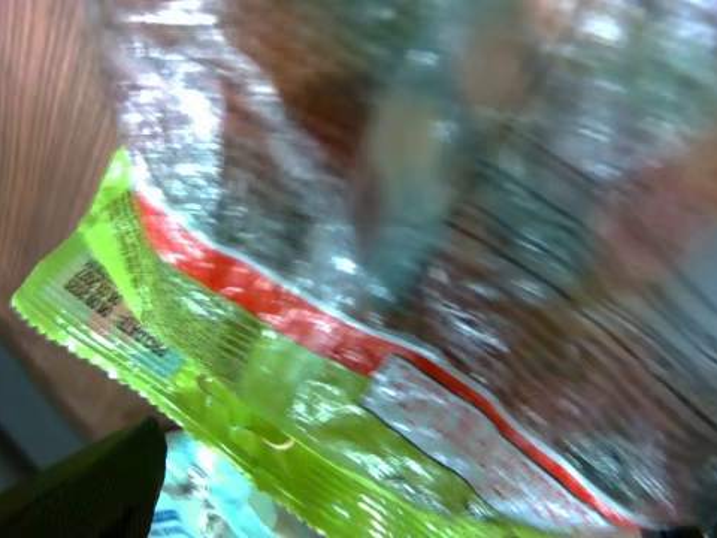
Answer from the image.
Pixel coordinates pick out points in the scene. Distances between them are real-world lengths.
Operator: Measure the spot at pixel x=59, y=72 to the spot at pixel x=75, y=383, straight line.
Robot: 7.2 inches
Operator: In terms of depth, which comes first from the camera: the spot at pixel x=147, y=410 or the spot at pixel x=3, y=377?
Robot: the spot at pixel x=147, y=410
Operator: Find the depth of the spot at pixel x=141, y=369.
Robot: 4.3 inches
